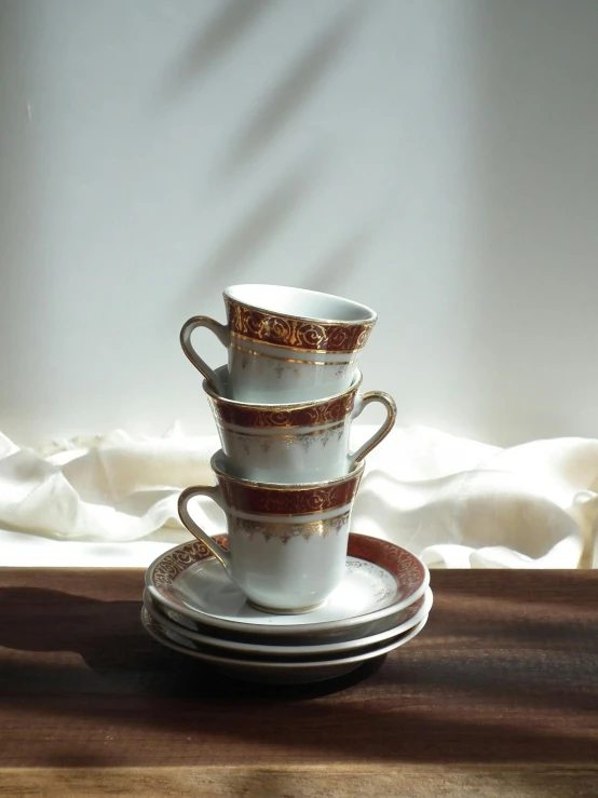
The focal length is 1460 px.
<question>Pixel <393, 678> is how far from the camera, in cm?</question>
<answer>~63.7 cm.</answer>
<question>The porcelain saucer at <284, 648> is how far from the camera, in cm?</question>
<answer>~61.0 cm.</answer>
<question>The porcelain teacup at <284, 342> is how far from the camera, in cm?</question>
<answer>~62.1 cm.</answer>
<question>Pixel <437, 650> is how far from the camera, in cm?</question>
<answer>~66.6 cm.</answer>
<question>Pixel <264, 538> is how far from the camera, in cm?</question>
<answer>~64.2 cm.</answer>
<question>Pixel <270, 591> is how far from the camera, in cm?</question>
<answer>~65.0 cm.</answer>
